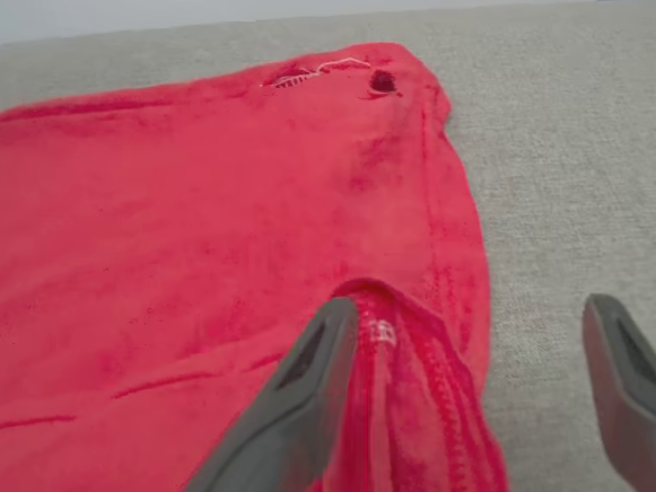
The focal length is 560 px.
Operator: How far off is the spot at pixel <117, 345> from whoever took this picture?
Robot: 17.8 cm.
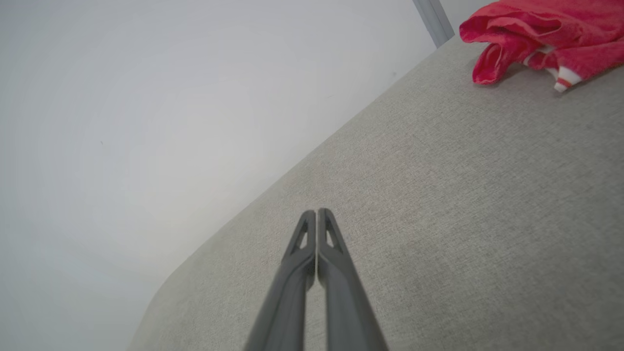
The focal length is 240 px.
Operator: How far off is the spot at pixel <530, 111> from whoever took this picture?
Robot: 18.8 cm.
